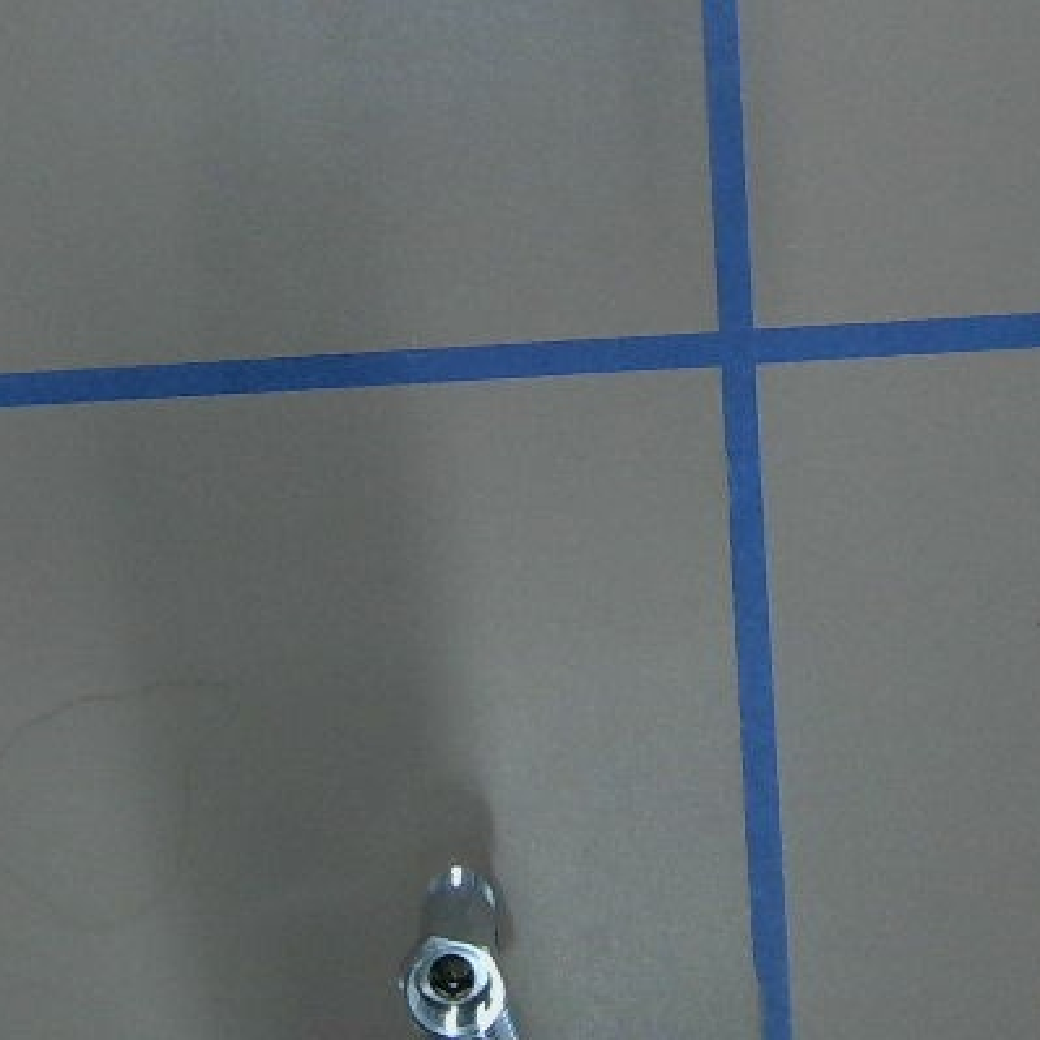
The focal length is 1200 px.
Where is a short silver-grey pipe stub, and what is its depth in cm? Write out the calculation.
Position in the image: (457, 999)
Endpoints: (405, 963), (495, 951)
Size in the image = √((495 - 405)² + (963 - 951)²) = 91 px
Actual size ≈ 2.3 cm
Depth = focal length · actual size / size in the image = 1200 · 2.3 / 91 = 30.3 cm
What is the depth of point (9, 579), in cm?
35.8
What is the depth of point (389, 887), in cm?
35.5
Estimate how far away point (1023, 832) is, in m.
0.346
